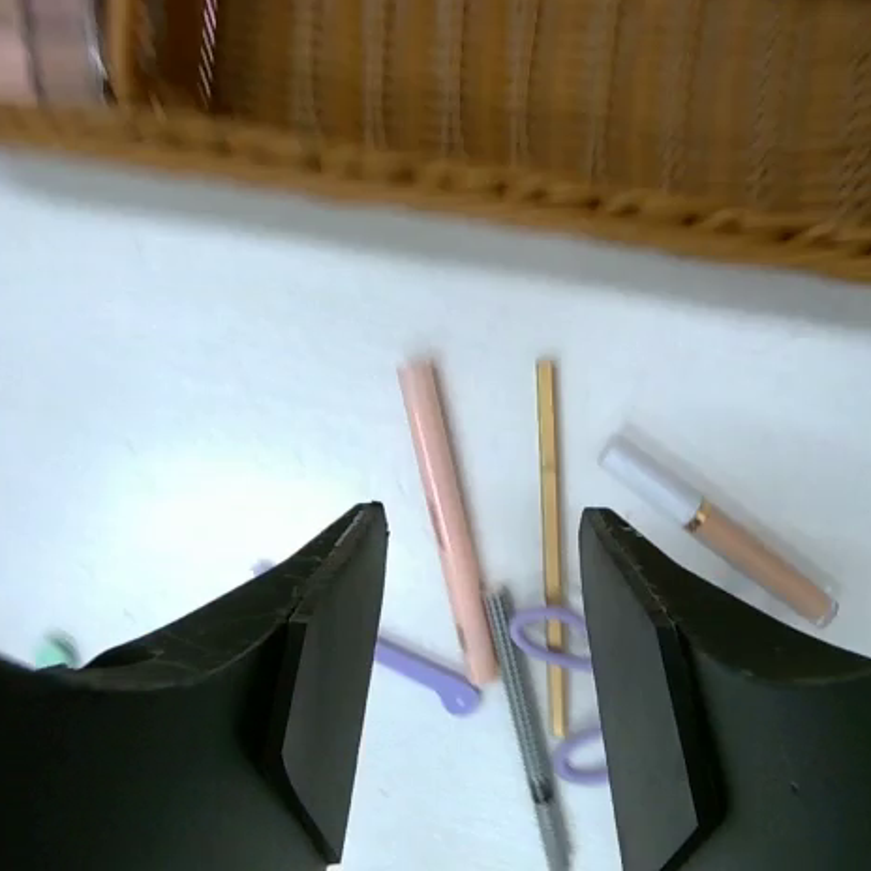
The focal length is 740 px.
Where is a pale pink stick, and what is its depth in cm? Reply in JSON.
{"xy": [417, 378], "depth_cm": 27.5}
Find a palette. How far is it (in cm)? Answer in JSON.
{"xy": [17, 30], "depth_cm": 24.3}
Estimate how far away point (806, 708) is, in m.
0.044
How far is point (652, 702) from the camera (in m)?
0.084
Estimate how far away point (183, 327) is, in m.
0.286
